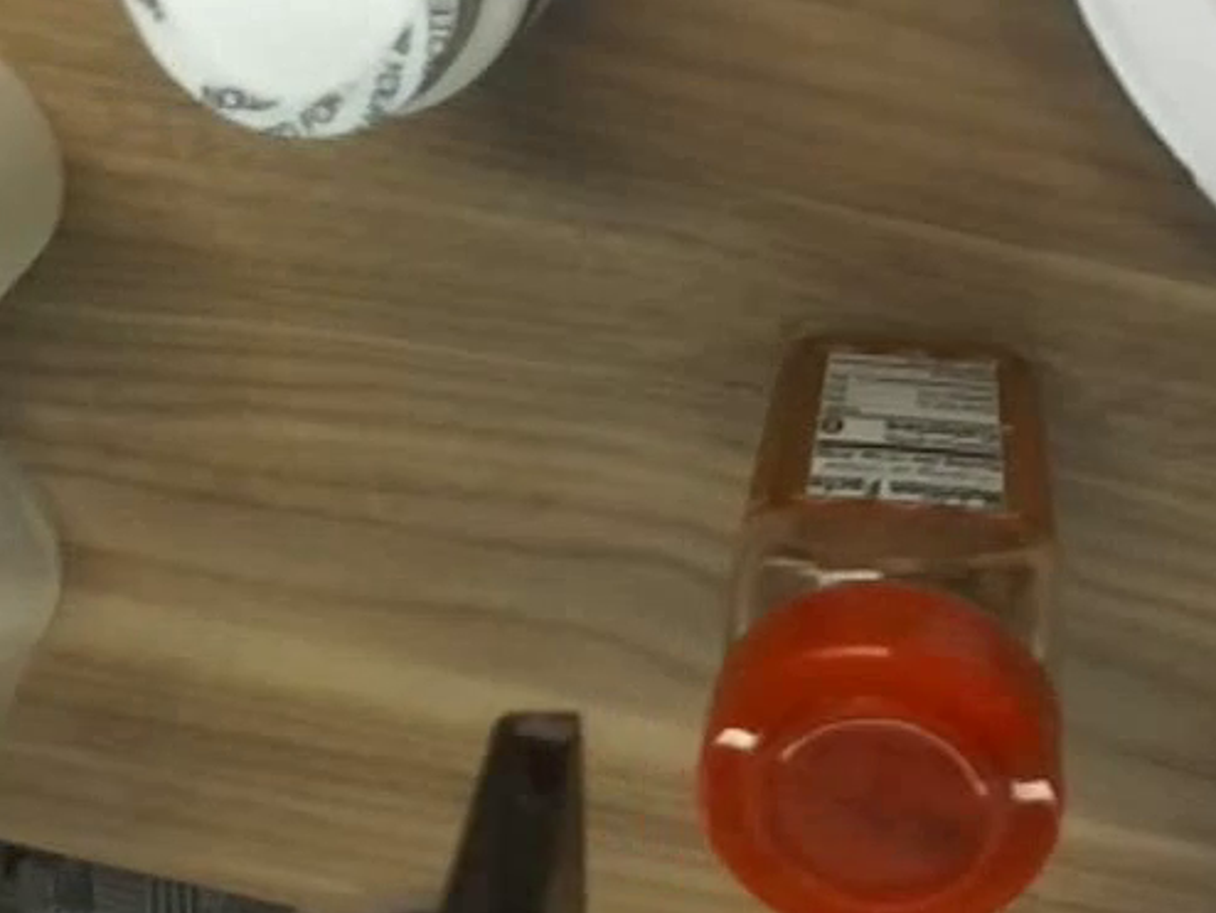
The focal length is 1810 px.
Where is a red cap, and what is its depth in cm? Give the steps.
Pixel: (882, 732)
Edge pixels: (702, 760), (1057, 760)
Span in the image = 1057 - 702 = 355 px
Physical span: about 4.1 cm
Distance from the camera = focal length * physical span / span in the image = 1810 * 4.1 / 355 = 20.9 cm
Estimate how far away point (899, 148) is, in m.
0.285
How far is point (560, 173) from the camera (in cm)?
29.3
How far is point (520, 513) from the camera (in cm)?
32.2
